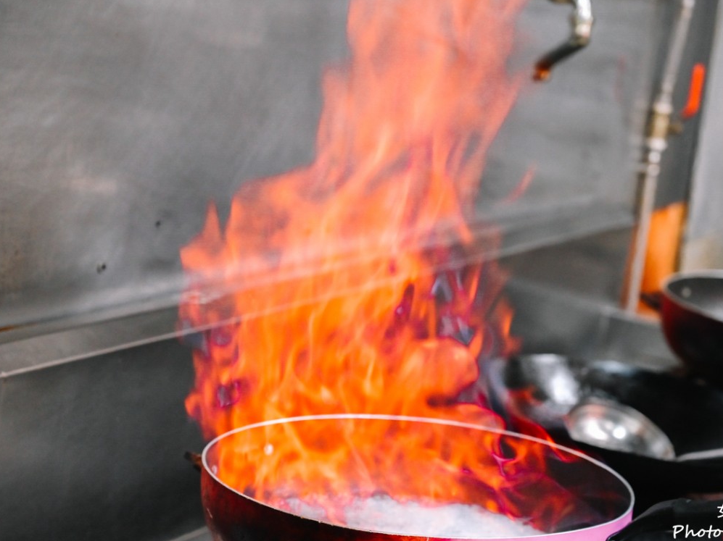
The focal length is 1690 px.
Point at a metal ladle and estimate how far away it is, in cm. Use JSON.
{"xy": [617, 429], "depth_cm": 150.3}
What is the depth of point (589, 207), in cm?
192.4
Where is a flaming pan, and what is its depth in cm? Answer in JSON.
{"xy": [420, 522], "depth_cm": 122.5}
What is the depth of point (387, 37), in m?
1.496
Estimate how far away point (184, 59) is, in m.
1.308
